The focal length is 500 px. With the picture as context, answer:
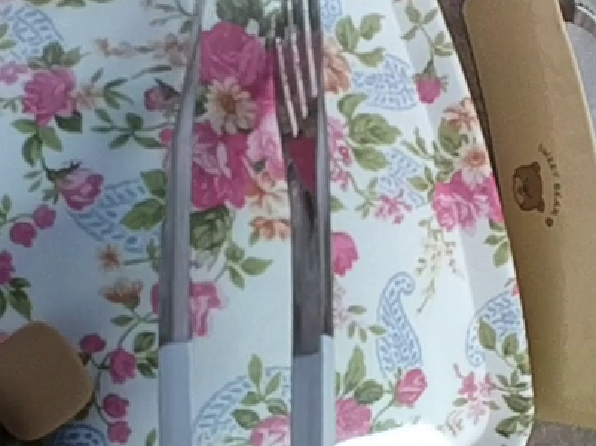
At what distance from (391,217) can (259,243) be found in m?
0.05

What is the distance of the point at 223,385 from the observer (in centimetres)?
13.7

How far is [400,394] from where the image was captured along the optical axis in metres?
0.16

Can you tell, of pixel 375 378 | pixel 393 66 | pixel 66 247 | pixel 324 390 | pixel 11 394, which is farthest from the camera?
pixel 393 66

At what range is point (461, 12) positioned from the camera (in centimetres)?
20.7

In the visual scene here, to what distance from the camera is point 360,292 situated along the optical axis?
159 millimetres

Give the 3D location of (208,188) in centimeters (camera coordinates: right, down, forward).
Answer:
(-2.6, -1.0, 14.3)

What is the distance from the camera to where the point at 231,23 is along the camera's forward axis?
0.508ft

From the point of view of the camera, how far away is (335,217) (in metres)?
0.16

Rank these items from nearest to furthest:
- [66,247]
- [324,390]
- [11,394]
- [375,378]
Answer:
1. [324,390]
2. [11,394]
3. [66,247]
4. [375,378]

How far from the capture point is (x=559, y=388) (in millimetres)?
167

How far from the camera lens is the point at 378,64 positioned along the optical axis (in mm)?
177

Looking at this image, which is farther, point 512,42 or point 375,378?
point 512,42

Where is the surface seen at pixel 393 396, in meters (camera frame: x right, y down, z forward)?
(0.033, 0.057, 0.159)

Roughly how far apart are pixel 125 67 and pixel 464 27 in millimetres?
149

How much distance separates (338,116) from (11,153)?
4.07 inches

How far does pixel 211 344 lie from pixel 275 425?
0.106 feet

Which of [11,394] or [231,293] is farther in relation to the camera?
[231,293]

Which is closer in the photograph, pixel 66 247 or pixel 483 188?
pixel 66 247

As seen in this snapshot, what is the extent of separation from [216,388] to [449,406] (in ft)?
0.29

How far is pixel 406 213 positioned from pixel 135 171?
0.09 meters

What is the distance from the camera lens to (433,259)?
17.4 centimetres

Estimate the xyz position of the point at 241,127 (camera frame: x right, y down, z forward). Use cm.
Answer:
(-1.7, -2.9, 15.0)
